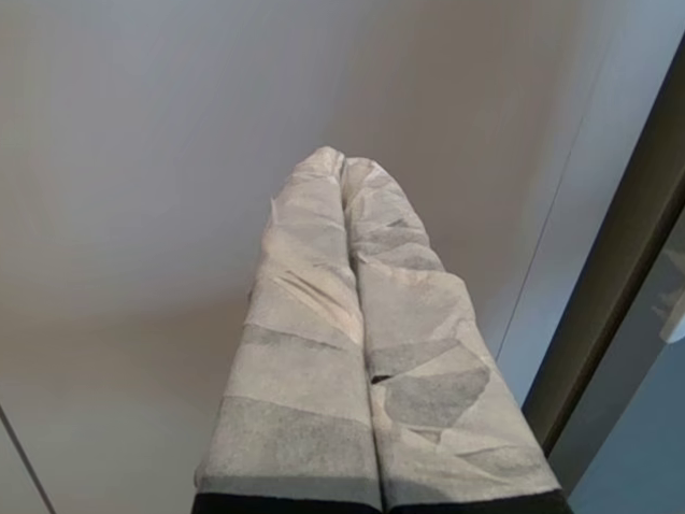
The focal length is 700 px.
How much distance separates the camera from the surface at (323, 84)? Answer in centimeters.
41.0 cm
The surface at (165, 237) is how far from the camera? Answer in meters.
0.448 m
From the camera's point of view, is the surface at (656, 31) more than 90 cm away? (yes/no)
no
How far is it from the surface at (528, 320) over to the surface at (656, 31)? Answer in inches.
12.5 in
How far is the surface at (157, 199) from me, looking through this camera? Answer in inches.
16.7 in
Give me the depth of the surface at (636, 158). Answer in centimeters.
62.8 cm
